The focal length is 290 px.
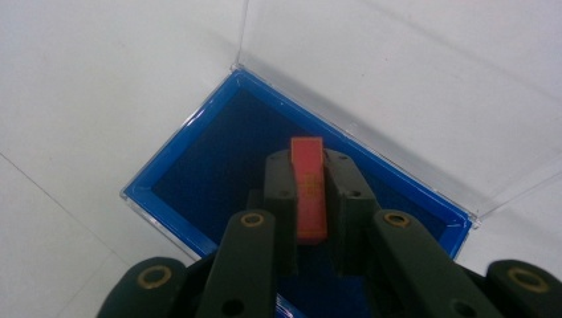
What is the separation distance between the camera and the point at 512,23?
182 millimetres

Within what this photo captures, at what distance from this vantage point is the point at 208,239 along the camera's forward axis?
0.122 m

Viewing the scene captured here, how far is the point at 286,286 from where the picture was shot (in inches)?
4.61

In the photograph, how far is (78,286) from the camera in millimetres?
130

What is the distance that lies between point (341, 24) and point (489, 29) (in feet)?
0.307

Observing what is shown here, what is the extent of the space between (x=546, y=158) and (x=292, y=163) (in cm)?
14.8

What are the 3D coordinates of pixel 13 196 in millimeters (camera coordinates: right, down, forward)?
(-133, 19, 143)

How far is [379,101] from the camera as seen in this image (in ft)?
0.531

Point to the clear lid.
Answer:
(411, 80)

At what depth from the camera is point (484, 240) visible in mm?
139

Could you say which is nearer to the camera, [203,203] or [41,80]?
[203,203]

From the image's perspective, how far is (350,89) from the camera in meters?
0.164

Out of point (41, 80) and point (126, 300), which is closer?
point (126, 300)

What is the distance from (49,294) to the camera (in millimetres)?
129

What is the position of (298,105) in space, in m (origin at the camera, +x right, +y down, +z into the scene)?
(0.009, -0.026, 0.141)

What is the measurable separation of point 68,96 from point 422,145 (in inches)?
7.79

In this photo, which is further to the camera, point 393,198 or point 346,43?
point 346,43

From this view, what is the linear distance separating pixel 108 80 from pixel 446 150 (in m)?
0.193
